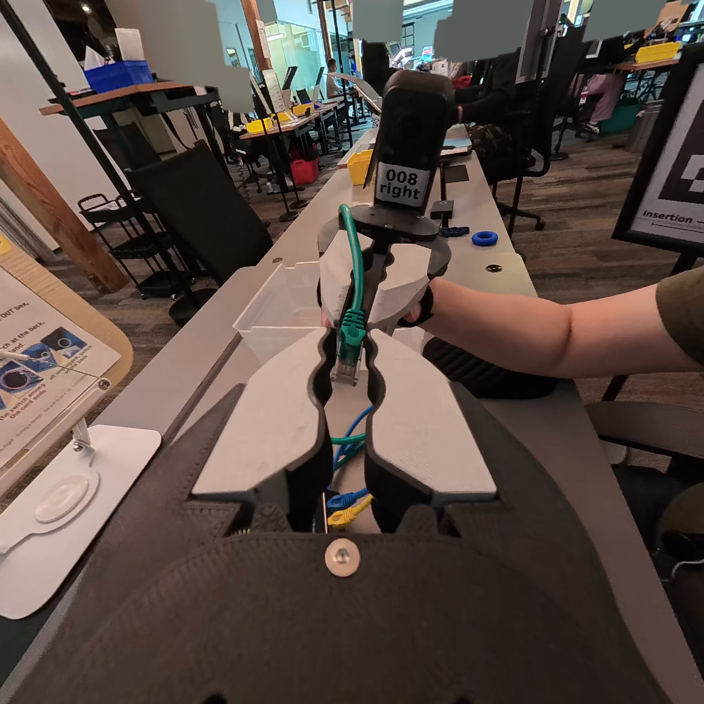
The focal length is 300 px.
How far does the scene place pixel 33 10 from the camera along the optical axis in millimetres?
3552

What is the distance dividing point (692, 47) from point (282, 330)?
75.3 cm

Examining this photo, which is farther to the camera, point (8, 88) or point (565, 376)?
point (8, 88)

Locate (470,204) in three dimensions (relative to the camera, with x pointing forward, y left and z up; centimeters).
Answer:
(104.6, -41.9, 52.1)

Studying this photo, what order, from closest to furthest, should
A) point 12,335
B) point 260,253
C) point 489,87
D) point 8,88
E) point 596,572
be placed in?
point 596,572 < point 12,335 < point 260,253 < point 489,87 < point 8,88

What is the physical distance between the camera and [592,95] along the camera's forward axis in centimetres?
330.4

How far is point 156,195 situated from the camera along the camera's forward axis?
0.831 m

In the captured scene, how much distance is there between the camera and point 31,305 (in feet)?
1.078

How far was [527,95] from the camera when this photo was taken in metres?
1.484

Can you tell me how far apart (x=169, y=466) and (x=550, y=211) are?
3105 mm

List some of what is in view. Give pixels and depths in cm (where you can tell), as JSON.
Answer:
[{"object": "white stand", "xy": [57, 506], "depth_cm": 38.7}, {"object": "clear plastic bin", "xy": [282, 304]}, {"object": "green ethernet cord", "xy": [358, 270]}, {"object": "long grey table", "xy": [477, 213], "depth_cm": 98.4}, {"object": "clear plug", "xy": [344, 367]}, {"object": "blue ring", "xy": [484, 238]}]

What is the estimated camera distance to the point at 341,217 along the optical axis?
8.72 inches

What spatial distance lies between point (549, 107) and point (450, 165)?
797 millimetres

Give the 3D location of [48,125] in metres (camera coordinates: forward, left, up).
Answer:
(3.685, 3.790, 2.825)

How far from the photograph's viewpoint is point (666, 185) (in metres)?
0.549

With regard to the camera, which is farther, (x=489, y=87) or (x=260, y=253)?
(x=489, y=87)

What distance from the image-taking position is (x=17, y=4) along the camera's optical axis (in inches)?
134.69

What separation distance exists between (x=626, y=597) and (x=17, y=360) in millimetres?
622
